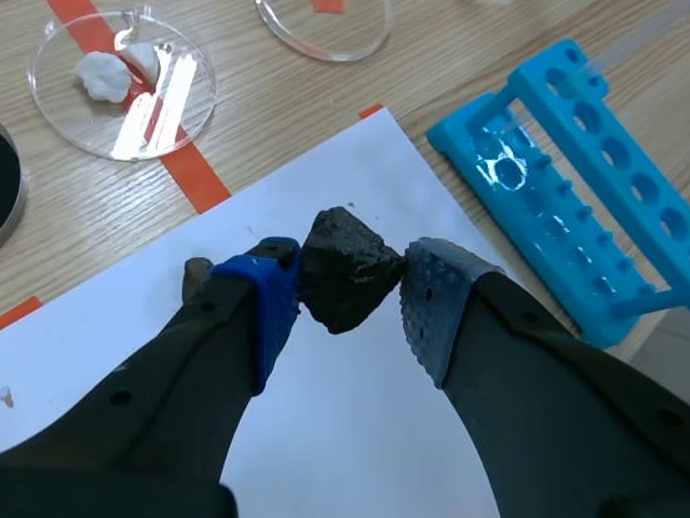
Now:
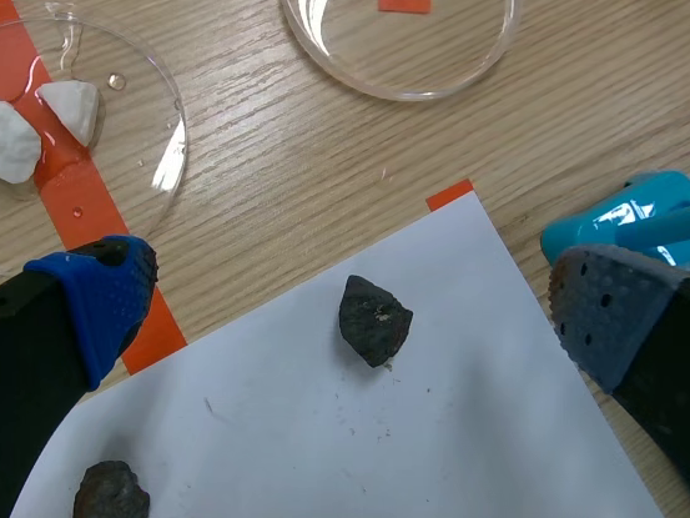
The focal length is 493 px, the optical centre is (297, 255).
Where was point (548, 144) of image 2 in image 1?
[422, 84]
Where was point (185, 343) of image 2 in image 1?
[229, 195]
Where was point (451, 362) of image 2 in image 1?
[387, 201]
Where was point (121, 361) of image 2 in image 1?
[193, 205]
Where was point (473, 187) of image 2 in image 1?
[384, 107]
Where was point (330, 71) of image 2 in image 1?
[291, 44]
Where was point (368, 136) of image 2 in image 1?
[319, 80]
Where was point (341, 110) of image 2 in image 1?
[301, 66]
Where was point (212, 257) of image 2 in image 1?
[239, 146]
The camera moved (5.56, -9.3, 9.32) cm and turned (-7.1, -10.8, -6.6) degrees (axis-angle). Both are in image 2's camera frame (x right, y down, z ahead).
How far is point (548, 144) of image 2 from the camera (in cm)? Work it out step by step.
Same point in image 1: (422, 84)
Lens distortion: small
With the camera's turn undone = (422, 84) rotated by (7.1, 10.8, 6.6) degrees = (563, 19)
Disparity in y = 19 - 144 = -125 px
Pixels from centre = 19 - 255 = -236 px
Depth = (focal length · move down - pixels from centre · move ahead) / disparity = (493 · (-9.3) - (-236) · 9.32) / (-125) = (-4584.9 - (-2199.52)) / (-125) = -2385.38 / (-125) = 19.1 cm
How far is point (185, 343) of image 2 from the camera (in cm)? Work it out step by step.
Same point in image 1: (229, 195)
Lens distortion: small
With the camera's turn undone = (229, 195) rotated by (7.1, 10.8, 6.6) degrees = (333, 130)
Disparity in y = 130 - 343 = -213 px
Pixels from centre = 130 - 255 = -125 px
Depth = (focal length · move down - pixels from centre · move ahead) / disparity = (493 · (-9.3) - (-125) · 9.32) / (-213) = (-4584.9 - (-1165)) / (-213) = -3419.9 / (-213) = 16.1 cm
